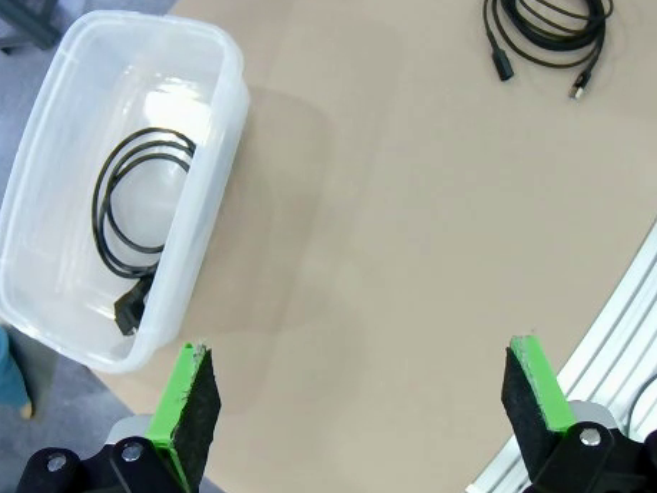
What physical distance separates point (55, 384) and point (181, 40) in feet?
4.94

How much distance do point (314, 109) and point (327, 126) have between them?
2.4 centimetres

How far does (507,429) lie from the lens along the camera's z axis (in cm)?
47.8

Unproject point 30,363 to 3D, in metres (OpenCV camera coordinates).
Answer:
(-1.045, 0.417, 1.586)

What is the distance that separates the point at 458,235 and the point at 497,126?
0.395 feet

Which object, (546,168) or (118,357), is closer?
(118,357)

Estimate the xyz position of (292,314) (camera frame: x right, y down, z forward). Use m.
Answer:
(-0.037, 0.069, 0.524)

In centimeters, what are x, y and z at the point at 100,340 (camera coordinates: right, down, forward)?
(-24.5, 10.2, 51.7)

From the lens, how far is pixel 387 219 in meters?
0.52

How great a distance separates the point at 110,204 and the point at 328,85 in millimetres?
277

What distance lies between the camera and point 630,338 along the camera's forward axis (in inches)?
23.33

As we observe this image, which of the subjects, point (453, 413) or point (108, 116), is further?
point (108, 116)

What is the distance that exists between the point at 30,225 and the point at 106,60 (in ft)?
0.66

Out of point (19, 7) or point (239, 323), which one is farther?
point (19, 7)

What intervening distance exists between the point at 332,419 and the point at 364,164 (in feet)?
0.86

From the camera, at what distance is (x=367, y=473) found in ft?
1.64

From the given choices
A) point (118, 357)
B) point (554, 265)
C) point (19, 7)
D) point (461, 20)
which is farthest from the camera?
point (19, 7)

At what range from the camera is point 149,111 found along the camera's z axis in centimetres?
56.4

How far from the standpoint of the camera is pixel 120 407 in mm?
1509

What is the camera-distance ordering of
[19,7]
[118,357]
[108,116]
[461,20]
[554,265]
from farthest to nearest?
[19,7] → [108,116] → [461,20] → [554,265] → [118,357]

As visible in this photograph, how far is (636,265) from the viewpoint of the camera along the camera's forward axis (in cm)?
59.7

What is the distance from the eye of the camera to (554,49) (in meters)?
0.49

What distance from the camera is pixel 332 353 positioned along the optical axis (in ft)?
1.69
